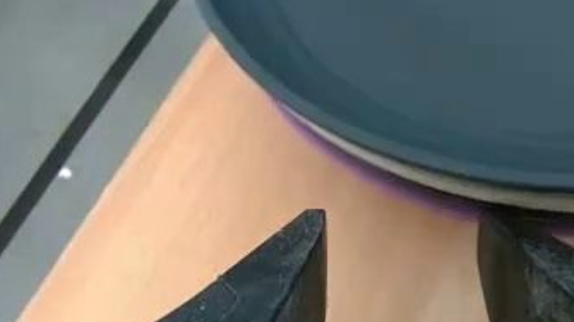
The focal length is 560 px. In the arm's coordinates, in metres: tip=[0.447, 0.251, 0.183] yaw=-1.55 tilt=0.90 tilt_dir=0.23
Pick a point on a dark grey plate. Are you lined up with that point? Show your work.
Dark grey plate: at (568, 7)
Where the gripper would land if lowered vertically: (442, 284)
Offset right in the picture ≈ 0.041 m
Offset up in the picture ≈ 0.064 m
Picture right, in the arm's axes = (cos(yaw), sin(yaw)) = (cos(-1.55), sin(-1.55)) = (0.021, -1.000)
Picture up, in the arm's axes = (-sin(yaw), cos(yaw)) = (1.000, 0.021)
Move = offset right · picture right + offset up · picture up = 0.041 · (0.021, -1.000) + 0.064 · (1.000, 0.021) = (0.065, -0.040) m
Target = tip + move = (0.447, 0.251) + (0.065, -0.040) = (0.512, 0.211) m
Distance to move = √(0.065² + (-0.040)²) = 0.076 m
Lined up (within 0.02 m)? 0.076 ≥ 0.02, so no
